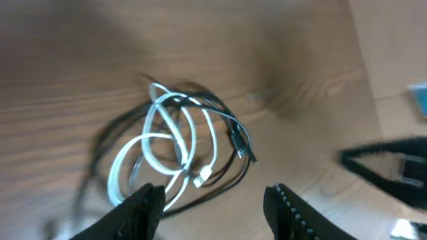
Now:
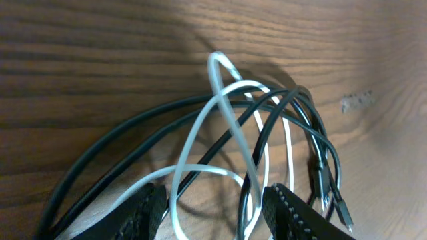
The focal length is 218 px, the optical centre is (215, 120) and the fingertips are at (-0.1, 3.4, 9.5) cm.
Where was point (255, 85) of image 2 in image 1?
[180, 94]
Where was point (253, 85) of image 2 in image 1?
[179, 94]
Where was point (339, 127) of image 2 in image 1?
[248, 110]
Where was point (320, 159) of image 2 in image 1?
[230, 128]
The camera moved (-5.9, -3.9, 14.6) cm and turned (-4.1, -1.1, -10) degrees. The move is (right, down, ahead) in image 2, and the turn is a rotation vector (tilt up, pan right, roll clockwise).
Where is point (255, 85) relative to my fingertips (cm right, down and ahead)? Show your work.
In image 1: (180, 94)
Lens distortion: small
Corrected for the turn = (180, 94) rotated by (4.1, 1.1, 10) degrees = (190, 73)
Shift in x = 190 - 255 = -65 px
Pixels from centre = 190 - 215 = -25 px
Depth = (focal length * move right - pixels from centre * move ahead) / shift = (218 * (-5.9) - (-25) * 14.6) / (-65) = (-1286.2 - (-365)) / (-65) = -921.2 / (-65) = 14.2 cm
Right of the camera = (x - centre x) * depth / focal length = (255 - 215) * 14.2 / 218 = 2.6 cm
Down from the camera = (y - centre y) * depth / focal length = (85 - 120) * 14.2 / 218 = -2.3 cm
Offset = (right, down, depth) - fingertips = (2.6, -2.3, 14.2) - (-0.1, 3.4, 9.5) = (2.7, -5.7, 4.7) cm
Between the fingers? no
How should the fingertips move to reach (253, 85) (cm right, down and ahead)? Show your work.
In image 1: (179, 94)
Lens distortion: small
Corrected for the turn = (179, 94) rotated by (4.1, 1.1, 10) degrees = (189, 73)
Shift in x = 189 - 253 = -64 px
Pixels from centre = 189 - 215 = -26 px
Depth = (focal length * move right - pixels from centre * move ahead) / shift = (218 * (-5.9) - (-26) * 14.6) / (-64) = (-1286.2 - (-379.6)) / (-64) = -906.6 / (-64) = 14.2 cm
Right of the camera = (x - centre x) * depth / focal length = (253 - 215) * 14.2 / 218 = 2.5 cm
Down from the camera = (y - centre y) * depth / focal length = (85 - 120) * 14.2 / 218 = -2.3 cm
Offset = (right, down, depth) - fingertips = (2.5, -2.3, 14.2) - (-0.1, 3.4, 9.5) = (2.6, -5.7, 4.7) cm
Between the fingers? no
